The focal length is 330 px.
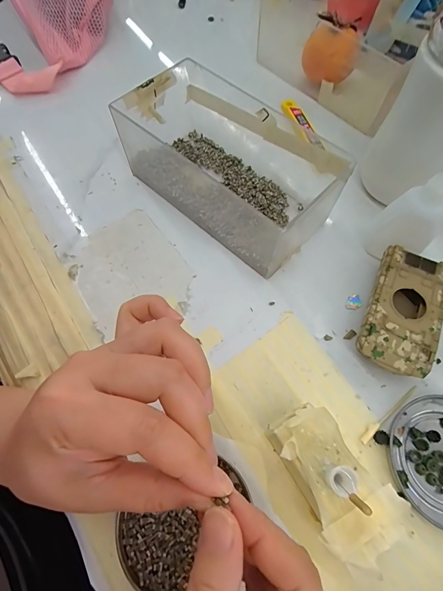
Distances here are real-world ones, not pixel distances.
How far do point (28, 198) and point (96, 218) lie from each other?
0.072m

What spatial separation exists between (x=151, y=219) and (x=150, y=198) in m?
0.027

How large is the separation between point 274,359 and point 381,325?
0.080m

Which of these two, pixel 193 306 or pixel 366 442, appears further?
pixel 193 306

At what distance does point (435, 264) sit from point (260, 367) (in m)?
0.158

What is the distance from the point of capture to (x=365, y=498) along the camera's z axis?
18.3 centimetres

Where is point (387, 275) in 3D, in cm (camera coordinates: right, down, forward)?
(12.7, -1.5, 25.5)

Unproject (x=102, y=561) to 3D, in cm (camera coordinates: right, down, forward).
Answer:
(-7.0, 15.6, 19.5)

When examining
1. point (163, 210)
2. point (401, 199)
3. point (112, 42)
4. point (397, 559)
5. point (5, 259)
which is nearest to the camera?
point (397, 559)

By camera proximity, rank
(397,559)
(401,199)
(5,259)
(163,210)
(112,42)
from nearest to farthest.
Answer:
(397,559), (401,199), (5,259), (163,210), (112,42)

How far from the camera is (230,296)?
0.271m

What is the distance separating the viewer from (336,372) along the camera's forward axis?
0.245m

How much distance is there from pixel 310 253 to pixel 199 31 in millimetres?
376

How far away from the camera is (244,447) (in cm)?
22.0

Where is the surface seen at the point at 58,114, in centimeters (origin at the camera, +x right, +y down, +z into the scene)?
(-19.8, -22.1, 40.5)

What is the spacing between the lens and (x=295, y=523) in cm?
20.2

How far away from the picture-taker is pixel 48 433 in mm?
132

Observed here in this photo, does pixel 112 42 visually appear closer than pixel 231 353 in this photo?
No

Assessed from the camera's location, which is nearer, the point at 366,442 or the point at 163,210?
the point at 366,442

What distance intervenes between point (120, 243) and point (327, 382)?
0.668ft

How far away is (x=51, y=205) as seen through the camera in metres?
0.310

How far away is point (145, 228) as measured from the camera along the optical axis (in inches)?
11.82

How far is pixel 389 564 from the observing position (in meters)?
0.195
